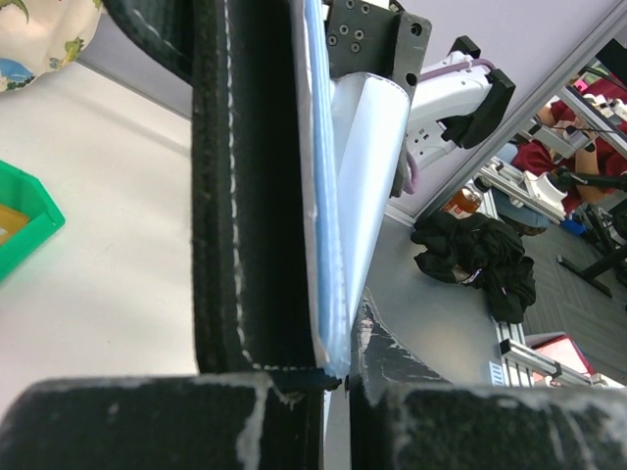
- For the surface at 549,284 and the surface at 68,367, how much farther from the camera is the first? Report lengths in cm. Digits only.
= 237.9
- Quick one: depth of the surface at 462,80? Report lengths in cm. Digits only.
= 46.5
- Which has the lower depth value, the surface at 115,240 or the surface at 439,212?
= surface at 115,240
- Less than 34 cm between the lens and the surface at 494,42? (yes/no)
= No
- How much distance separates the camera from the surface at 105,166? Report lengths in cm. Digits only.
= 68.4
